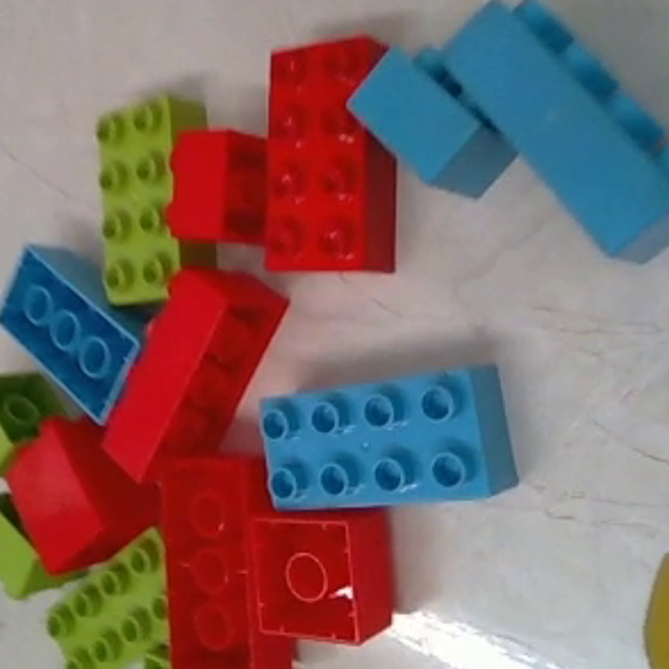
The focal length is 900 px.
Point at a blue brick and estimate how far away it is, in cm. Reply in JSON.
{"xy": [415, 438], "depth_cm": 22.5}
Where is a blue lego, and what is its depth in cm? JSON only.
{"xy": [551, 101], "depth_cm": 19.6}
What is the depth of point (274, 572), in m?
0.245
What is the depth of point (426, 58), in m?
0.220
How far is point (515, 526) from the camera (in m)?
0.227
